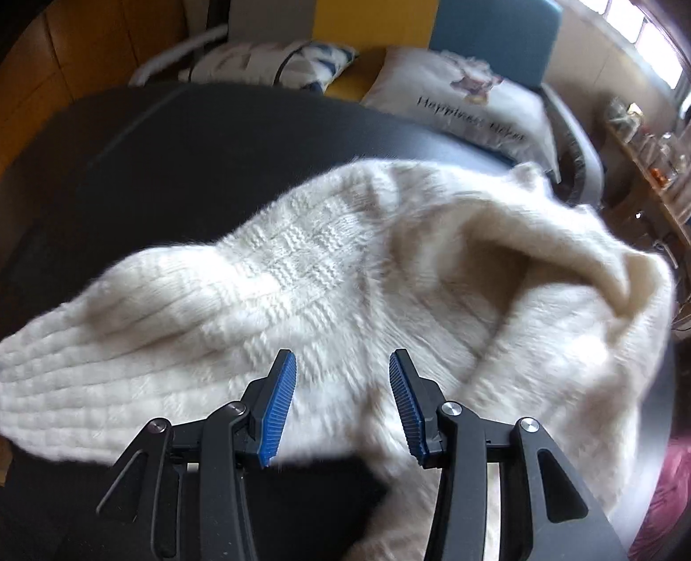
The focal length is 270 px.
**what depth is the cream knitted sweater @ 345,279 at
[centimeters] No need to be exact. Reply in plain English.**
Its depth is about 15 centimetres.

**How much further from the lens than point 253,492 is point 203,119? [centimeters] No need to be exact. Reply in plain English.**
13 centimetres farther.

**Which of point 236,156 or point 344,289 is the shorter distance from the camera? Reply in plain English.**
Looks like point 344,289.

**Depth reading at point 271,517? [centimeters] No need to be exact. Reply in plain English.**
Maybe 10 centimetres.

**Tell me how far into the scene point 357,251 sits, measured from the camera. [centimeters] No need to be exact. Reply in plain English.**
Depth: 15 centimetres.

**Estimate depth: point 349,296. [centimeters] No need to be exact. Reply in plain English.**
15 centimetres.

